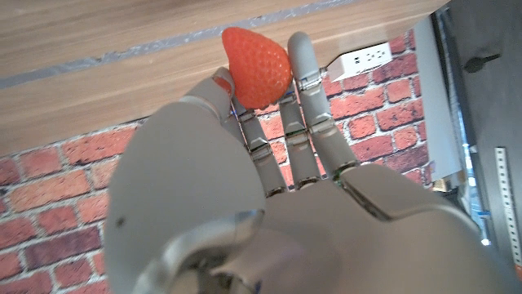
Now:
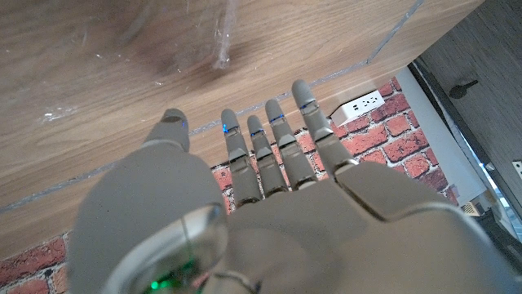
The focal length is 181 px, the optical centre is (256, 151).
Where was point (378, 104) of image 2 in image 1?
[384, 61]
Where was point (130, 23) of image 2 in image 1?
out of view
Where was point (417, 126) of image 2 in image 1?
[418, 95]
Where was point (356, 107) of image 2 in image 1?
[357, 60]
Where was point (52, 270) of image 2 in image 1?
[7, 190]
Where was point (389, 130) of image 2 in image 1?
[388, 95]
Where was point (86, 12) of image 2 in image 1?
out of view
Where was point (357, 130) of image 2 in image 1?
[353, 89]
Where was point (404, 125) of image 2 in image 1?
[405, 92]
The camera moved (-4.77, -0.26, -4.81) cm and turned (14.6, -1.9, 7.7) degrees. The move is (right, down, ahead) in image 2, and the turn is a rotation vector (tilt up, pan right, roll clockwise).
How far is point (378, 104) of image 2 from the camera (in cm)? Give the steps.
Match in image 1: (384, 61)
Lens distortion: small, but non-square pixels can throw off triangulation
Estimated depth ~ 57.1 cm
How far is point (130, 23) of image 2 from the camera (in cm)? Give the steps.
Match in image 1: out of view, so can't triangulate
Estimated depth ~ 11.9 cm
